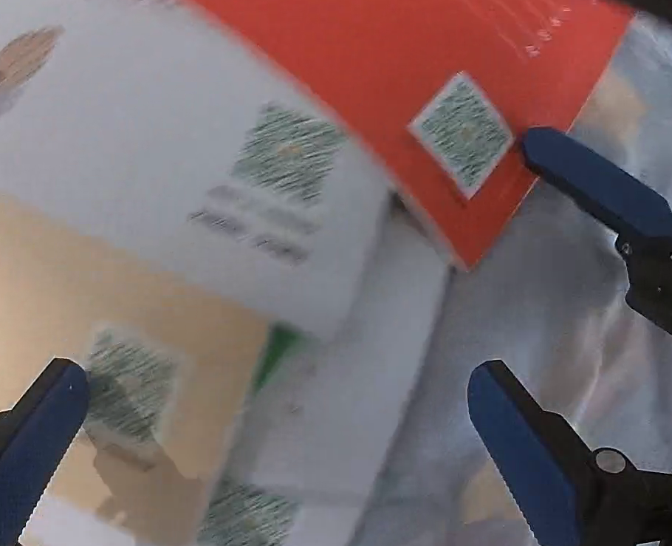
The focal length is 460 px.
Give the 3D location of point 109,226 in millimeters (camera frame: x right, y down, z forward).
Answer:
(-69, -13, 125)

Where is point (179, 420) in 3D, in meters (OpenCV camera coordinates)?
(-0.046, 0.045, 0.126)

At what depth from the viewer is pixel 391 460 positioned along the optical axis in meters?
0.143

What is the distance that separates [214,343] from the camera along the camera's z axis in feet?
0.420

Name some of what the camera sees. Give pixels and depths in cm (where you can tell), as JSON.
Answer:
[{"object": "red book", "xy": [376, 19], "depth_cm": 14.8}, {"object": "patterned cloth", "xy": [538, 389]}, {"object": "white-and-tan book", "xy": [102, 197], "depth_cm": 12.6}]

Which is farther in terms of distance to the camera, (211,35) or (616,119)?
(616,119)

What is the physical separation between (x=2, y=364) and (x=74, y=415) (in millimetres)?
45

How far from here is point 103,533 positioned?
0.127m

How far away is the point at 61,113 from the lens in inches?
4.97

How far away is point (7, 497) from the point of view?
61 millimetres

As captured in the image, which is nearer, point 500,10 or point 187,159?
point 187,159

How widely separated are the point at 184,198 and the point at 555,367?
0.143 metres

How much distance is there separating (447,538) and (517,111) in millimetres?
161

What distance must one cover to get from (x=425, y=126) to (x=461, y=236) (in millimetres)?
39

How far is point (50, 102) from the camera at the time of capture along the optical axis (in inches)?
4.97

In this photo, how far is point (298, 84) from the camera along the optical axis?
0.139 meters

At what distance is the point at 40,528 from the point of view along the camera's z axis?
0.124 metres
